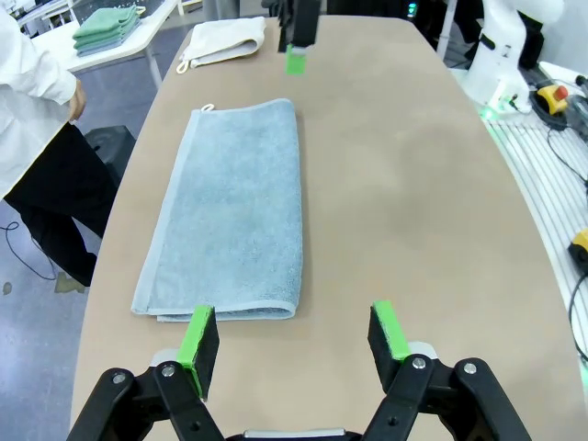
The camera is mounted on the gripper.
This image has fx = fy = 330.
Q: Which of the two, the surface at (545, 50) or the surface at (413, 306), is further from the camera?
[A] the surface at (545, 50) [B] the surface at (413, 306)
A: A
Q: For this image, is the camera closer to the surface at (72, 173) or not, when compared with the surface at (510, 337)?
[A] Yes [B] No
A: B
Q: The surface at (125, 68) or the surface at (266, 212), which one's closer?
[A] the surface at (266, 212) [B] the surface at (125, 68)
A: A
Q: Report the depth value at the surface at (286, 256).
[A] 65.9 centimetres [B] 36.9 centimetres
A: B
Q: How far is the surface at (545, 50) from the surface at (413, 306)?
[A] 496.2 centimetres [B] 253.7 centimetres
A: B
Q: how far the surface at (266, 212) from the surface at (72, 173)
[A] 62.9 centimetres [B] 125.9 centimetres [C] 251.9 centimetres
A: A
